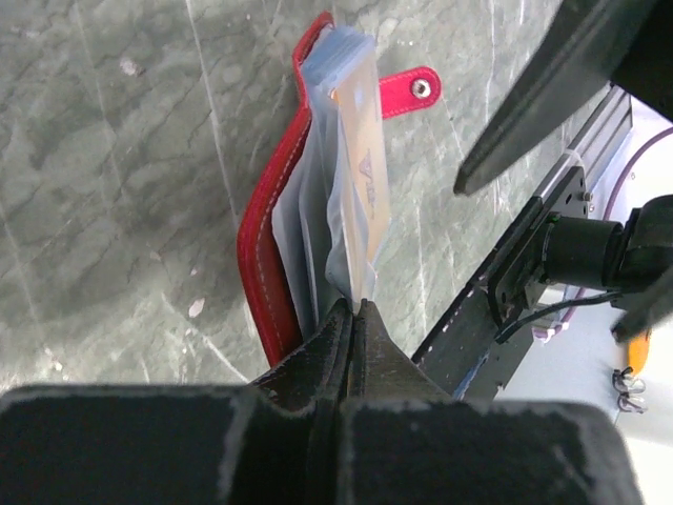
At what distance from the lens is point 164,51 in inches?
6.84

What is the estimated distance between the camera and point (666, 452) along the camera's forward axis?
0.732 m

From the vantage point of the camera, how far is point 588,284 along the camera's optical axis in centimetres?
37.3

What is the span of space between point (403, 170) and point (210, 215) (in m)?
0.126

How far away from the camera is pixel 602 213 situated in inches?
21.02

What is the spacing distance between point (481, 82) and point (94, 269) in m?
0.273

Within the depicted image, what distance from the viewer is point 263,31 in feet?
0.653

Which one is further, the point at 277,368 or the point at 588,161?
the point at 588,161

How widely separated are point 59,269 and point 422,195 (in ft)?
0.657

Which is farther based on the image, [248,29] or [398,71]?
[398,71]

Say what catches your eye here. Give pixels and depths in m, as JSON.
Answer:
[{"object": "tan-orange credit card", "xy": [366, 174], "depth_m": 0.165}]

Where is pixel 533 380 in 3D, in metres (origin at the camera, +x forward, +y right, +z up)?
(0.459, 0.208, -0.135)

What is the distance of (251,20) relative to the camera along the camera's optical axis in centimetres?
19.5

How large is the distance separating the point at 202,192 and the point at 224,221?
0.052 ft

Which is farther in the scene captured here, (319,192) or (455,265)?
(455,265)

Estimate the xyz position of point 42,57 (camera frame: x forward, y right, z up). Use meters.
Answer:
(0.150, -0.092, 0.061)

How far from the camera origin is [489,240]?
0.356 meters

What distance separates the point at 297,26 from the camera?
210mm
